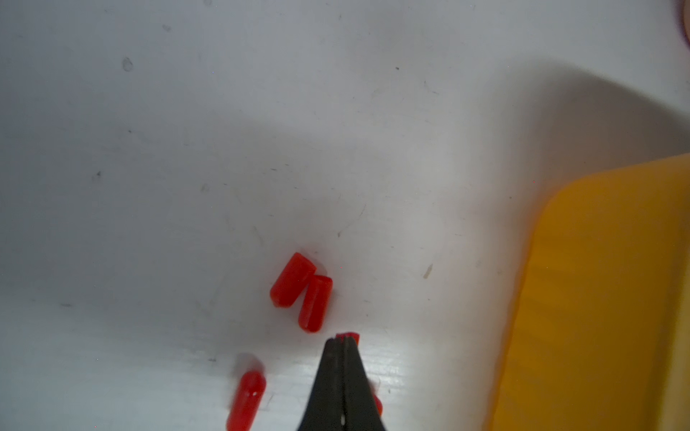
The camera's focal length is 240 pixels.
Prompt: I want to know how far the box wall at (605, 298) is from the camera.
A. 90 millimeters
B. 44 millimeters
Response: A

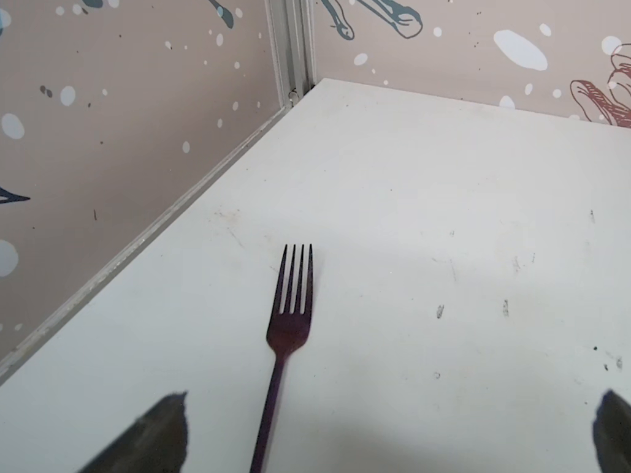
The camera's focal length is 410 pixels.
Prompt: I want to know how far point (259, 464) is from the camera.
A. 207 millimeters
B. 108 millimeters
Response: A

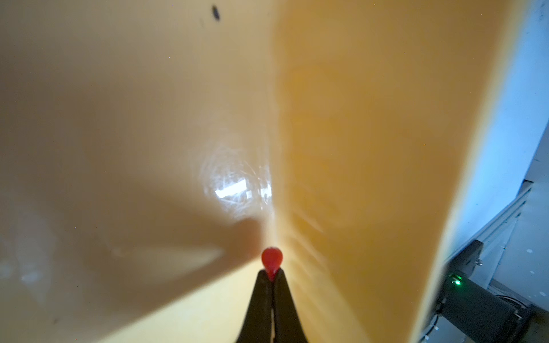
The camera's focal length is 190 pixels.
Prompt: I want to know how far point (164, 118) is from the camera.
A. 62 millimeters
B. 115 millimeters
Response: A

